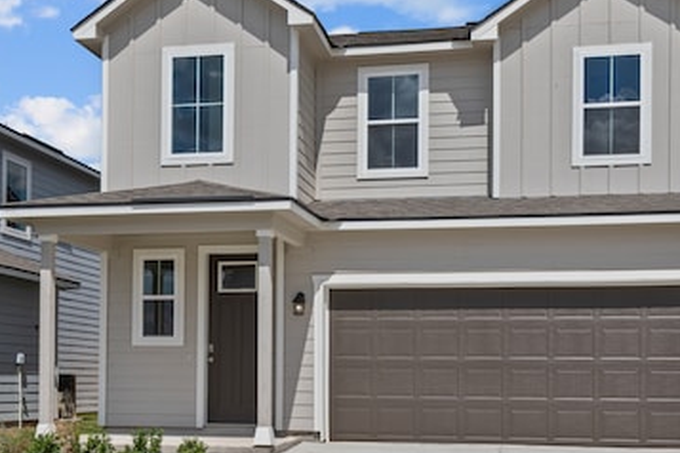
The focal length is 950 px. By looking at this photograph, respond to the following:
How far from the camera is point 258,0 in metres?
13.0

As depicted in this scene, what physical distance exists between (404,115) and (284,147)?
1.91 meters

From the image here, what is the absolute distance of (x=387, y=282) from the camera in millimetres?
12393

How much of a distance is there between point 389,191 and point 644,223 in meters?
3.62

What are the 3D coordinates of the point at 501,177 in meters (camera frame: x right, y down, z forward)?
(2.20, -0.66, 12.81)

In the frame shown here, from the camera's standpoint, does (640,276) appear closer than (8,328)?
Yes

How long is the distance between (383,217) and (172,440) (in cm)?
388

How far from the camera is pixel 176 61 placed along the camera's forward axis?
1330 centimetres

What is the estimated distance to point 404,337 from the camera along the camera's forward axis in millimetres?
12404

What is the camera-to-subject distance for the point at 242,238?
42.3 feet

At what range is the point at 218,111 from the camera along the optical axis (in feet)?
42.9

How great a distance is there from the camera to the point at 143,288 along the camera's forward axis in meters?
13.4

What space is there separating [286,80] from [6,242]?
8.86 metres

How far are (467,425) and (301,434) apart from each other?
2.20 m

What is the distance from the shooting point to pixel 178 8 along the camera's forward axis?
43.9ft

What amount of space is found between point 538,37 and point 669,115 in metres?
2.05

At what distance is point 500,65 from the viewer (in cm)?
1297

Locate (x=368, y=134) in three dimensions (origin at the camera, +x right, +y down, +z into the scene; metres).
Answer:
(0.41, -1.32, 13.60)

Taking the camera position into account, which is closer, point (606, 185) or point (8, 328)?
point (606, 185)

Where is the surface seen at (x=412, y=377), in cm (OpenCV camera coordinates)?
(95, 199, 1232)

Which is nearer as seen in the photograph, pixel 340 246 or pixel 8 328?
pixel 340 246
